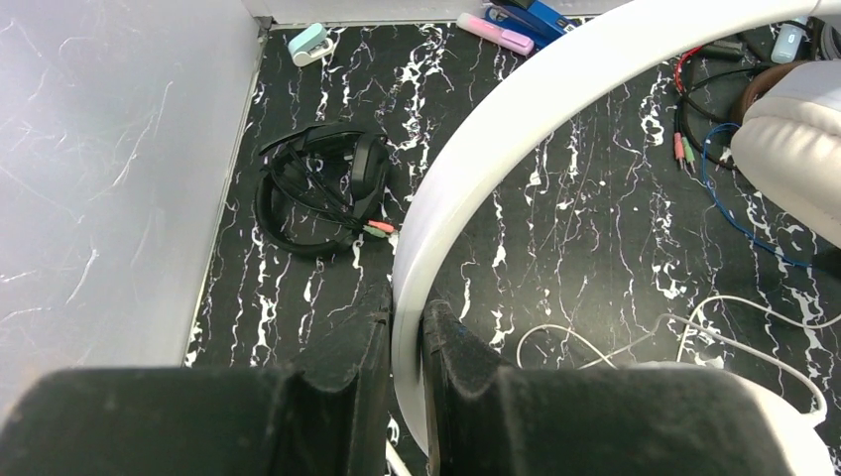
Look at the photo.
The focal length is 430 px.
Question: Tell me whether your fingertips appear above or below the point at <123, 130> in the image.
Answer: Below.

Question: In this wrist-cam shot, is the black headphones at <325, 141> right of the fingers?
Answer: No.

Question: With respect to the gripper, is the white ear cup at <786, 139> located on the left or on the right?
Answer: Right.

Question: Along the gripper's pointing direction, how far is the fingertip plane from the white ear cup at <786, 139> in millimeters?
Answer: 10 mm.

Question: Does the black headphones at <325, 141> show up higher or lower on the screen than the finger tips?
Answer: Higher.

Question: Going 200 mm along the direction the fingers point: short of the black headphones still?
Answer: Yes.

